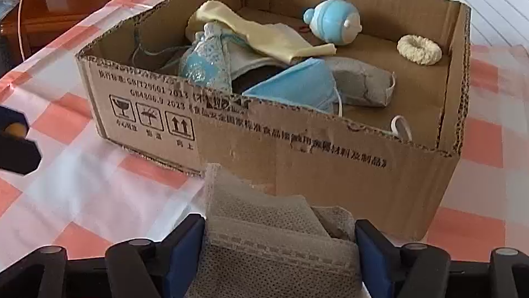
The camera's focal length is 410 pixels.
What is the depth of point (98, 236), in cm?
23.6
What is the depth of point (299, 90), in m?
0.272
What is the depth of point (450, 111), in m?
0.265
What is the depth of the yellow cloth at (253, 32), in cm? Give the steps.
True size: about 12.1 cm
Edges: (193, 15), (332, 54)
Apparent size = sqrt((332 - 193)^2 + (54 - 15)^2) = 144 px
Distance from the camera = focal length * true size / apparent size = 410 * 12.1 / 144 = 34.5 cm
